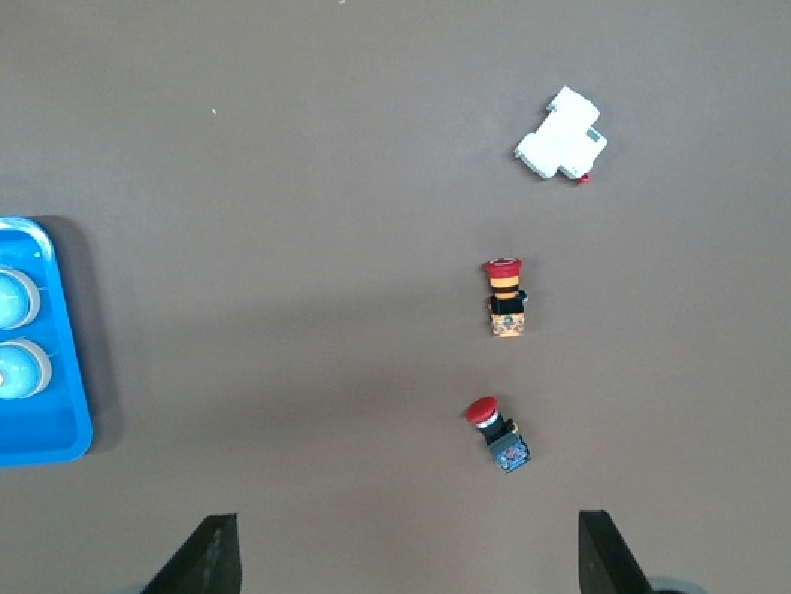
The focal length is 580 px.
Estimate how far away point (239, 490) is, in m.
0.653
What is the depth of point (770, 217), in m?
0.588
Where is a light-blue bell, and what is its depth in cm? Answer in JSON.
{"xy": [3, 302], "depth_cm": 57.9}
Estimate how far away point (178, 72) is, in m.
0.571
